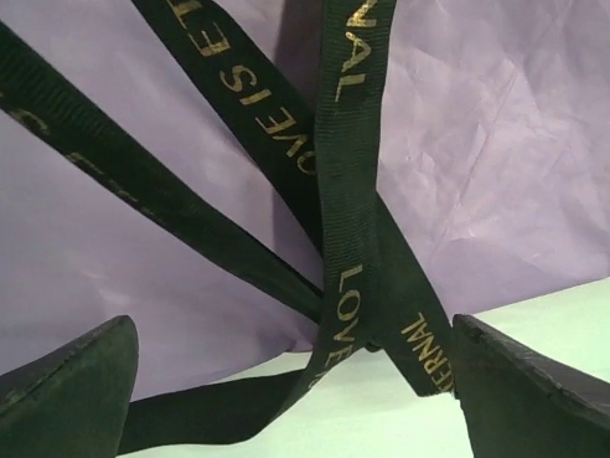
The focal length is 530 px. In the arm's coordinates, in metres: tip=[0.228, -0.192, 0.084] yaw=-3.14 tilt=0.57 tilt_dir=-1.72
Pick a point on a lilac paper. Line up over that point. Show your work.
Lilac paper: at (603, 99)
Where the gripper would land: (284, 291)
Offset right in the image ≈ 0.106 m
Offset up in the image ≈ 0.060 m
Image right, in the arm's axes = (cos(yaw), sin(yaw)) = (cos(-3.14), sin(-3.14)) = (-1.000, -0.002)
Image up, in the arm's axes = (-sin(yaw), cos(yaw)) = (0.002, -1.000)
Move = offset right · image right + offset up · image up = 0.106 · (-1.000, -0.002) + 0.060 · (0.002, -1.000) = (-0.106, -0.060) m
Goal = tip + move = (0.228, -0.192) + (-0.106, -0.060) = (0.122, -0.252) m
Distance to move = √((-0.106)² + (-0.060)²) = 0.122 m
Already lined up (within 0.02 m)? 0.122 ≥ 0.02, so no
